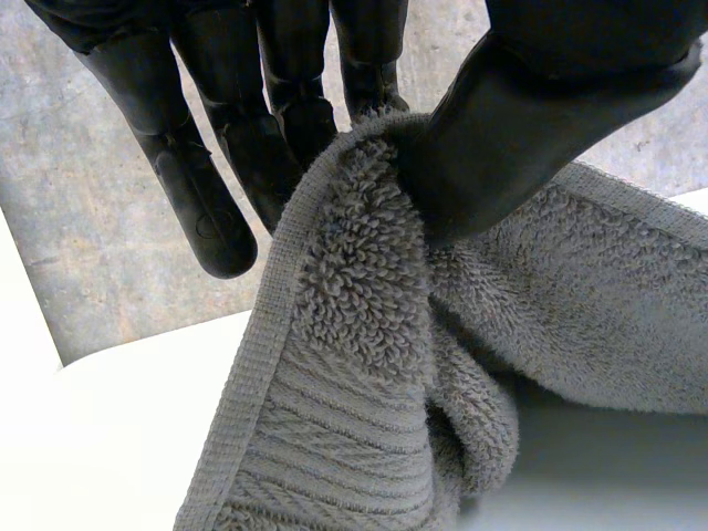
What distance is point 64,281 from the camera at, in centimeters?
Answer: 58
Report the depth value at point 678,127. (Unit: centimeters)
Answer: 78
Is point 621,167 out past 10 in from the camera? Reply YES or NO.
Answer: YES.
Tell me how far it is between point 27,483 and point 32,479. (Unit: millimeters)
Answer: 4
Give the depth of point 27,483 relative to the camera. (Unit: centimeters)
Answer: 33
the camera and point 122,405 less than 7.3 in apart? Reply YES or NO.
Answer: NO.
